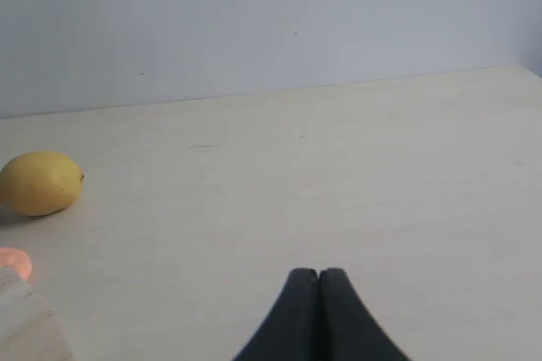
Query: Sideways, where's the block @ (30, 356) compared to the fingertips, in centimeters? Roughly is fine. Just the number. Use signs: + is right.
Result: -16
Query: After going 20 centimetres forward, am I still short of the block @ (30, 356)?
Result: no
Query: Seen from my wrist camera, is the block @ (30, 356) above or below my line, and how far, in centimeters? Roughly is fine. Just the number. Positive means down.
Result: +12
